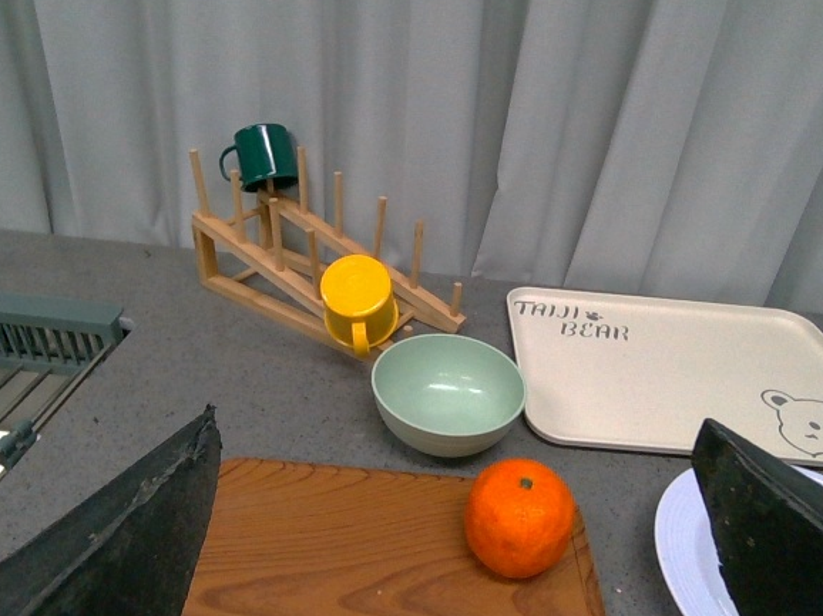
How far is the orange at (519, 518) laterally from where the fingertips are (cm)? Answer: right by 6.6 cm
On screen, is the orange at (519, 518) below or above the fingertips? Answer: below
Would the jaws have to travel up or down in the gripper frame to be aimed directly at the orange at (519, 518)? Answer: down
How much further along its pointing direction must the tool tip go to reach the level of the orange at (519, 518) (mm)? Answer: 173 mm
